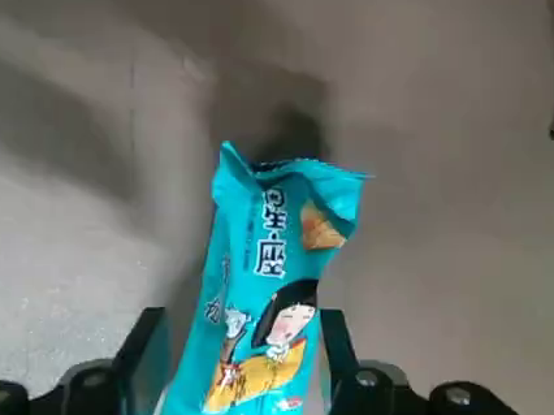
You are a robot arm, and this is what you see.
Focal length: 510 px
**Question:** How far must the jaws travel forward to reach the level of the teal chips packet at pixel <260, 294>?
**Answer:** about 0.6cm

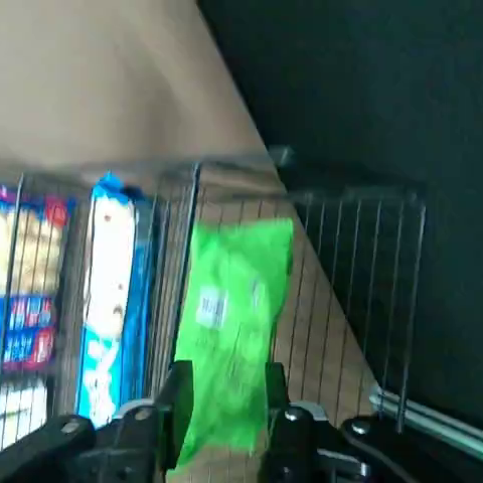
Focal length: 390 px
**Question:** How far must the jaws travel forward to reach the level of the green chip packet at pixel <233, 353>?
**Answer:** about 2.3cm

